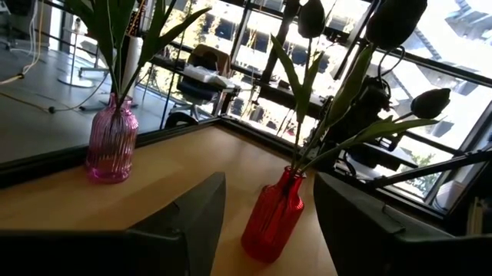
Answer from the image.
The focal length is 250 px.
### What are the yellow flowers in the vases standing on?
The flowers look dark, almost black, rather than yellow, and their vases stand on a tan, wood-coloured surface.

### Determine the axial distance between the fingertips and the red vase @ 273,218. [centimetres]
17.0cm

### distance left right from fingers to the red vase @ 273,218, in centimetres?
2.1cm right

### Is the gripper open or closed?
Open

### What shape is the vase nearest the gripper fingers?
A bottle shape with a narrow neck

